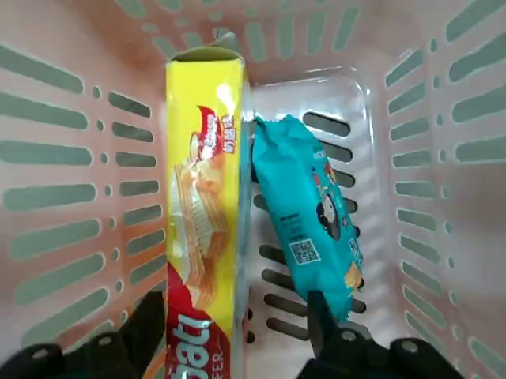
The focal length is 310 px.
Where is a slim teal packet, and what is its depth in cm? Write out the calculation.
Position in the image: (303, 214)
Edges: (277, 120), (347, 319)
Size in the image = √((347 − 277)² + (319 − 120)²) = 211 px
Actual size ≈ 12.5 cm
Distance = focal length × actual size / size in the image = 310 × 12.5 / 211 = 18.4 cm
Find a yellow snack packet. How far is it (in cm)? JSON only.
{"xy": [206, 206], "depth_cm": 12.7}
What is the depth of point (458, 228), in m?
0.135
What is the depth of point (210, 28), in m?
0.154
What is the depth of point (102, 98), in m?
0.157
